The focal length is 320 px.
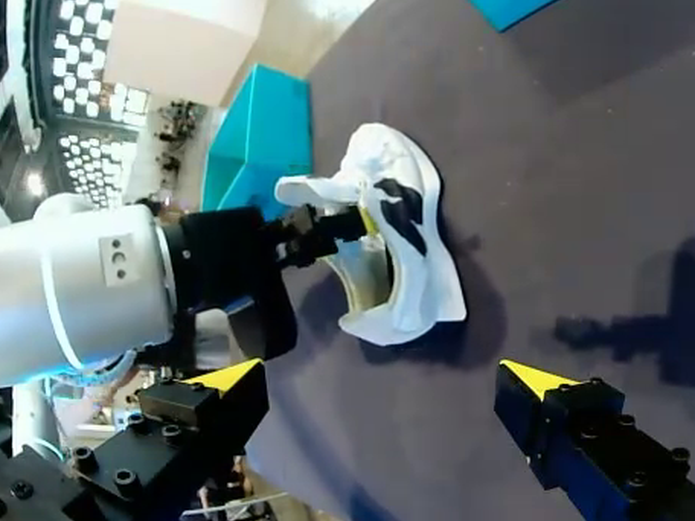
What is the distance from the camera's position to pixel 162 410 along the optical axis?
6.9 centimetres

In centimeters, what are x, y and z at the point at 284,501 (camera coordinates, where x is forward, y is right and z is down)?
(239.2, -67.4, 230.1)

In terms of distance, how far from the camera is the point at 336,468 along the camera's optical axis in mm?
479

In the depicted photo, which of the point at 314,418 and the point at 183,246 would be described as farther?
the point at 314,418

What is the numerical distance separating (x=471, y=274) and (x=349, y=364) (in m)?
0.243

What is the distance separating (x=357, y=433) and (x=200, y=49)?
20.404 feet

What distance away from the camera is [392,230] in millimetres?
302

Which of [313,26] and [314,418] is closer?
[314,418]

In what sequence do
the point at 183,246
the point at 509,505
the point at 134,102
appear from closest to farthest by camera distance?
1. the point at 183,246
2. the point at 509,505
3. the point at 134,102

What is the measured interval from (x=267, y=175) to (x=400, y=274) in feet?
1.207

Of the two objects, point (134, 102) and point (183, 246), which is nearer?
point (183, 246)

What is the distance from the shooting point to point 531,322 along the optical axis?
25.8cm

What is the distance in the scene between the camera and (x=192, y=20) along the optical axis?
3.827 metres

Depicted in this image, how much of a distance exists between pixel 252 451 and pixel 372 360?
663 millimetres

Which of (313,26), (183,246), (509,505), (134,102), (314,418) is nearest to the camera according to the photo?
(183,246)

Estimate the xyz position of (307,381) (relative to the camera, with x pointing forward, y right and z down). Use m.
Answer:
(0.560, -0.078, 0.223)

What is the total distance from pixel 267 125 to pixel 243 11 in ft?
19.543

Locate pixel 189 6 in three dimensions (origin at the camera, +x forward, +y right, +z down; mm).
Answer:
(3724, -2894, -4267)

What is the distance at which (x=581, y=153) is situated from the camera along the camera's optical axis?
8.77 inches

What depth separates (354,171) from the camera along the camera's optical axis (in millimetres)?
345

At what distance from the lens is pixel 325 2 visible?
266.7 cm

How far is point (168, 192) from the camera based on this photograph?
6.598 m

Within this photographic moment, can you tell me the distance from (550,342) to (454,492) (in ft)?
0.724
